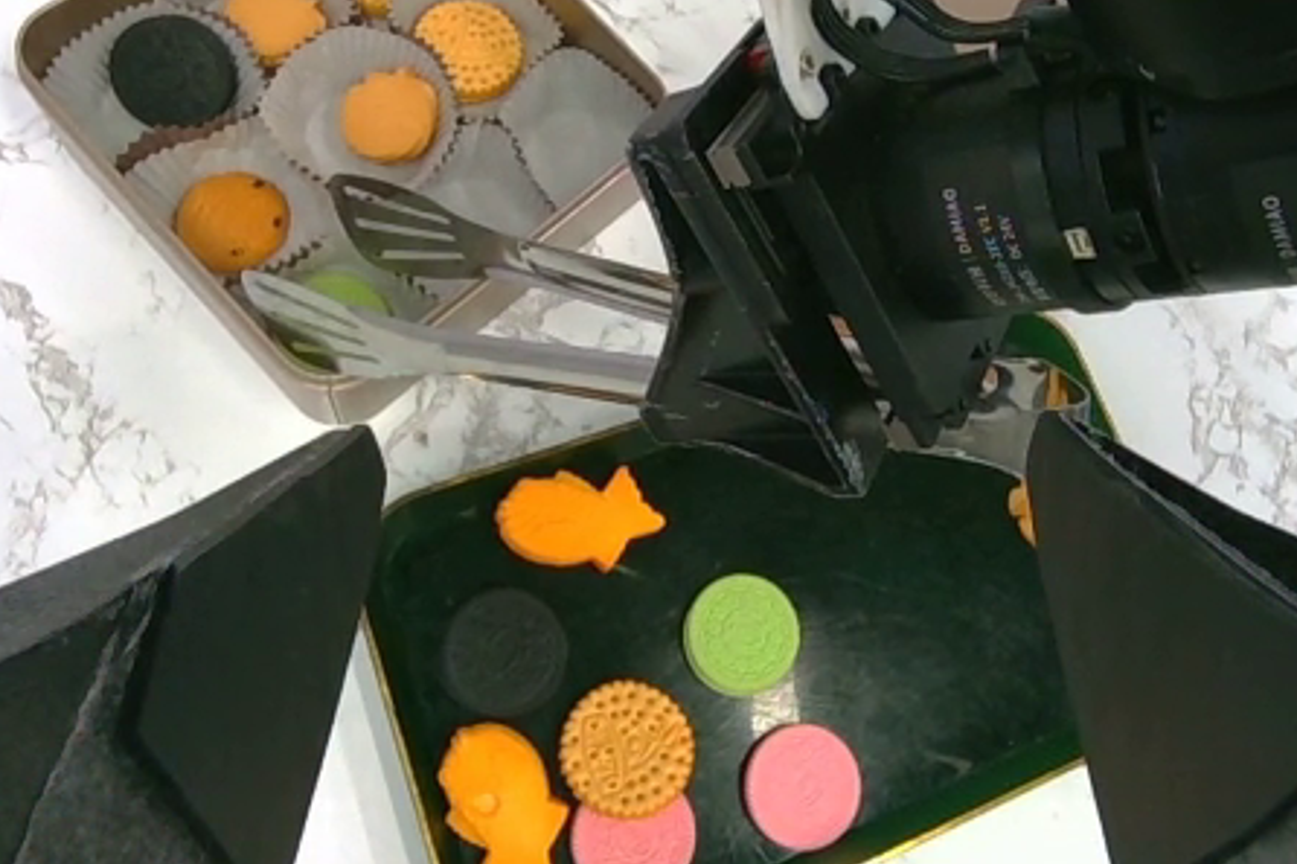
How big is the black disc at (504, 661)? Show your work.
True size ~ 4.5 cm
Edges: (504, 589), (504, 717)
Size in the image = 717 - 589 = 128 px
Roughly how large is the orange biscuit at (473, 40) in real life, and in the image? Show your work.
True size ~ 4.8 cm
Edges: (447, 1), (505, 88)
Size in the image = sqrt((505 - 447)**2 + (88 - 1)**2) = 105 px
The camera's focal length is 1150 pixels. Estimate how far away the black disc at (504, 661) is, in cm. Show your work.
Distance = focal length * true size / size in the image = 1150 * 4.5 / 128 = 40.4 cm
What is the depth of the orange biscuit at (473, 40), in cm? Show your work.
Distance = focal length * true size / size in the image = 1150 * 4.8 / 105 = 52.6 cm
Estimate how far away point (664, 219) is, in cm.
24.2
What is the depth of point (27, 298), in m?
0.433
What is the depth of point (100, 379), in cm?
42.9
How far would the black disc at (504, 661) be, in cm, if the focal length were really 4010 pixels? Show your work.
Distance = focal length * true size / size in the image = 4010 * 4.5 / 128 = 141.0 cm
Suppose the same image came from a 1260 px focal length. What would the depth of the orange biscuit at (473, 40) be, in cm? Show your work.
Distance = focal length * true size / size in the image = 1260 * 4.8 / 105 = 57.6 cm
